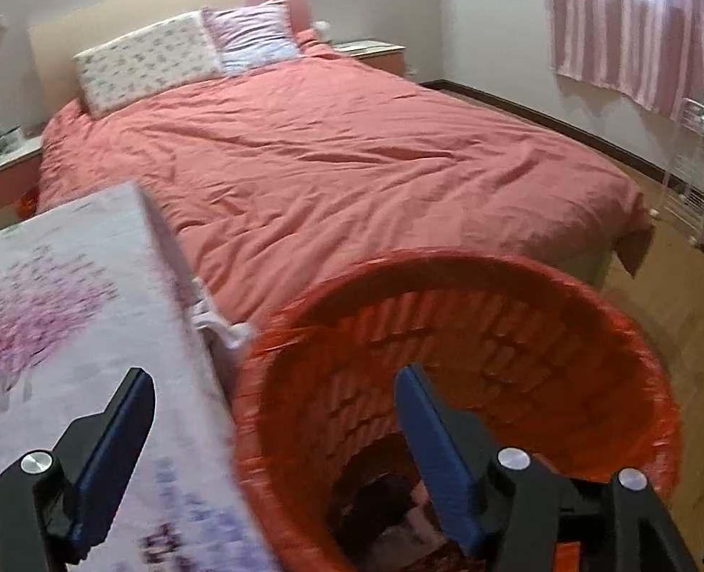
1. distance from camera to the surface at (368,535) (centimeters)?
Estimated at 39 centimeters.
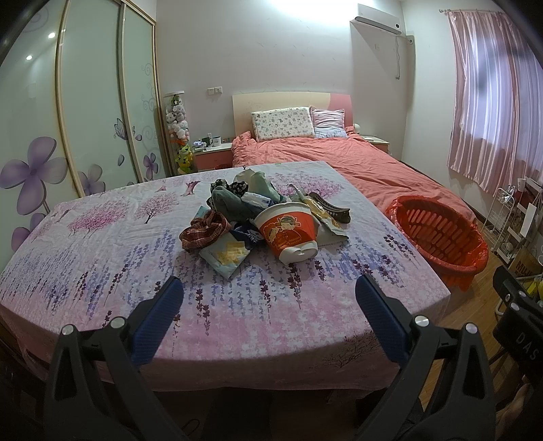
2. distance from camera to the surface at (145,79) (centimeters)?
Estimated at 146 centimeters.
